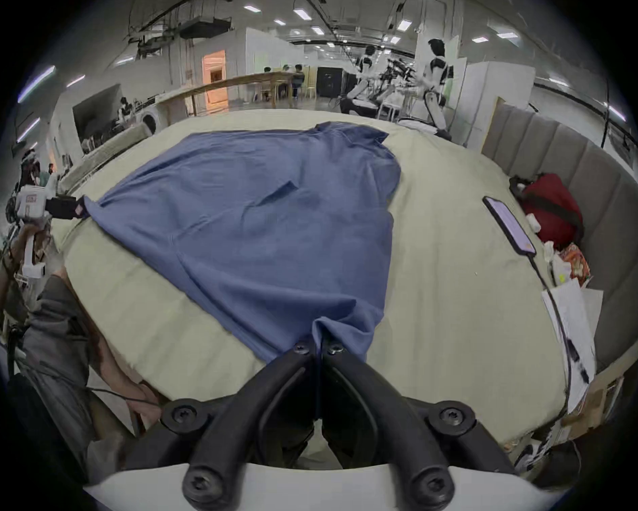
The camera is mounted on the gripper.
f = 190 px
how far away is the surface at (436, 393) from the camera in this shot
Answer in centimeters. about 10.2 cm
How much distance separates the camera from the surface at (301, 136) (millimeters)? about 383 mm
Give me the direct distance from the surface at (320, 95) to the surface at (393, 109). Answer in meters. about 5.455 m
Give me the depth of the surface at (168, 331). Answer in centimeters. about 12.5 cm
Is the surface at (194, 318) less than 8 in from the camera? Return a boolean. true
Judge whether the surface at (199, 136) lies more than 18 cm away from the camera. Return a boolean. true
